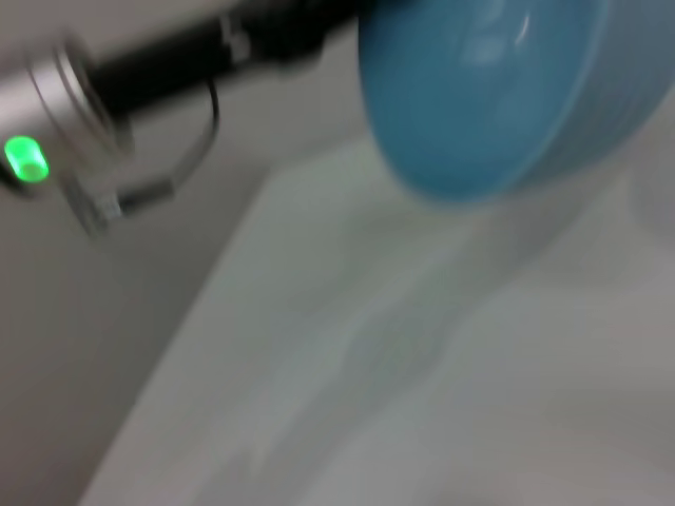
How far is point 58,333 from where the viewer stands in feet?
2.781

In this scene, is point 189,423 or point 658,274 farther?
point 189,423

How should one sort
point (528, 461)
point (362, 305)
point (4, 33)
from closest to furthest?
point (528, 461) < point (362, 305) < point (4, 33)

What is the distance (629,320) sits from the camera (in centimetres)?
30.9

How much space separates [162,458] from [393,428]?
0.271m

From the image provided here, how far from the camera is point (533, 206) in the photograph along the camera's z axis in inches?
15.49

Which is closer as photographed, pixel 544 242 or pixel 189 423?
pixel 544 242

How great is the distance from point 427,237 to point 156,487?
30.9cm

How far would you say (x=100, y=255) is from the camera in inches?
33.58

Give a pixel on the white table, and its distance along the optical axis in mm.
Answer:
[421, 401], 371 mm

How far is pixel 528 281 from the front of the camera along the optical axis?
0.360m

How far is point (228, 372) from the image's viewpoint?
55.4cm

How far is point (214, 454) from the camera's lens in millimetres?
500

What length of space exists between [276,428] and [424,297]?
14.5 centimetres

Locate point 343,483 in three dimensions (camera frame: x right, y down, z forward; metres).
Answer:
(-0.001, 0.136, 0.380)

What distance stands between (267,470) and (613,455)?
0.243m

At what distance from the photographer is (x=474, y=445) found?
329 millimetres

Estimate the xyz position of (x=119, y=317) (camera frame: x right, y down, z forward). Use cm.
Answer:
(-31.1, 8.8, 88.7)
